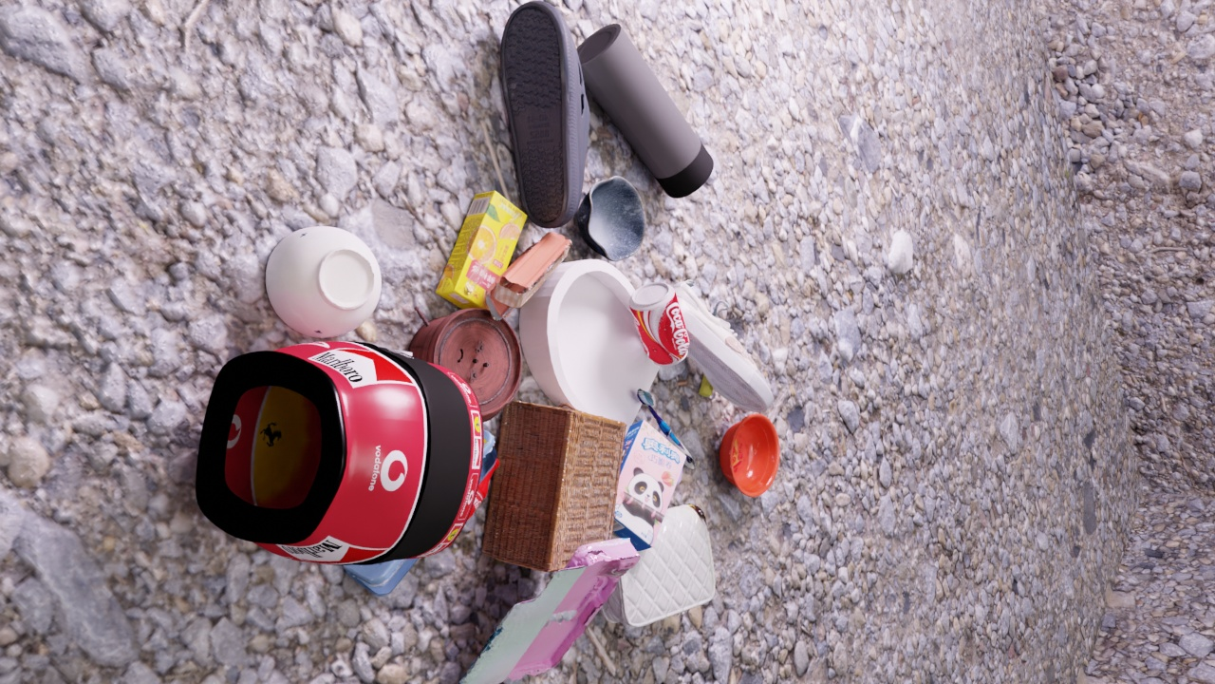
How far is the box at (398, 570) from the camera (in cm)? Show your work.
Opposite edges: (361, 584), (497, 452)
Physical size ≈ 20.4 cm
Size in pixels = √((497 - 361)² + (584 - 452)²) = 190 px
Focal length ≈ 870 px
Distance from the camera = focal length × physical size / size in pixels = 870 × 20.4 / 190 = 93.4 cm
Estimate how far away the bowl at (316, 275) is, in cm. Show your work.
Opposite edges: (264, 282), (381, 282)
Physical size ≈ 11.7 cm
Size in pixels = 381 - 264 = 117 px
Distance from the camera = focal length × physical size / size in pixels = 870 × 11.7 / 117 = 87.0 cm
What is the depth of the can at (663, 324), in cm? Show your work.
Opposite edges: (647, 284), (674, 363)
Physical size ≈ 11.3 cm
Size in pixels = √((674 - 647)² + (363 - 284)²) = 83 px
Distance from the camera = focal length × physical size / size in pixels = 870 × 11.3 / 83 = 118.4 cm
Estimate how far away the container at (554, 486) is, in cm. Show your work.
Opposite edges: (565, 407), (541, 571)
Physical size ≈ 20.0 cm
Size in pixels = √((565 - 541)² + (571 - 407)²) = 166 px
Distance from the camera = focal length × physical size / size in pixels = 870 × 20.0 / 166 = 104.8 cm
